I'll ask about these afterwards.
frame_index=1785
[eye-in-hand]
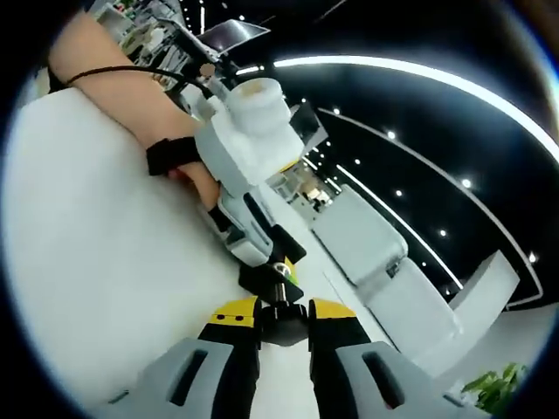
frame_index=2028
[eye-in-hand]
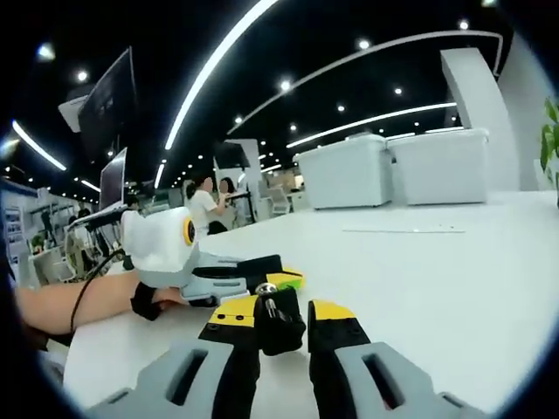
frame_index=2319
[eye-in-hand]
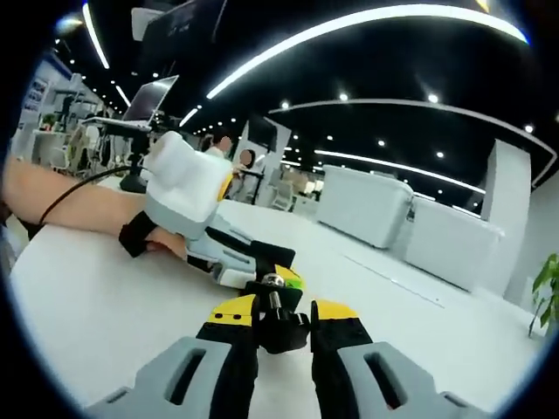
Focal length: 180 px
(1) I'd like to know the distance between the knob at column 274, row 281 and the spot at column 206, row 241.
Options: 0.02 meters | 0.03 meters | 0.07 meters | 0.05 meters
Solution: 0.07 meters
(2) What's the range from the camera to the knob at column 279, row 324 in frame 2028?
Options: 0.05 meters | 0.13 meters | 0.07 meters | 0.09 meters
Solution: 0.09 meters
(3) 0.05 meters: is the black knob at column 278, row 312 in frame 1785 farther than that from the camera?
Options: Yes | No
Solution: Yes
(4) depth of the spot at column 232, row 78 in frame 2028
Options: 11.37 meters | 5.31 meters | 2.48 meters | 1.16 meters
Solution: 2.48 meters
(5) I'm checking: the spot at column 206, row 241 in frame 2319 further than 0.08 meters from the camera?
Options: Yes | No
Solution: Yes
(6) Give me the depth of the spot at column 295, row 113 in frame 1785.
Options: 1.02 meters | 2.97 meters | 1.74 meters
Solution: 1.74 meters
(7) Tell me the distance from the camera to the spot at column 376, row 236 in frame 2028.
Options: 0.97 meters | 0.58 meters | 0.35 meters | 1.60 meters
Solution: 0.35 meters
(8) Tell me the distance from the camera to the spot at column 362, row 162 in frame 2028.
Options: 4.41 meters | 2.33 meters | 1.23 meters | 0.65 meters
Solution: 0.65 meters
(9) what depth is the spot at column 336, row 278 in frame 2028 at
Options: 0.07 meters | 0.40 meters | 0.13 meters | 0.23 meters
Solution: 0.23 meters
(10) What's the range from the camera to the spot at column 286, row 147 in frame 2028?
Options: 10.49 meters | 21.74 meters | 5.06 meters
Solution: 5.06 meters
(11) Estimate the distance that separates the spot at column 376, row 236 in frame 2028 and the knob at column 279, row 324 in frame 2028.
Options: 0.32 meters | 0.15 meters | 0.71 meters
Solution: 0.32 meters
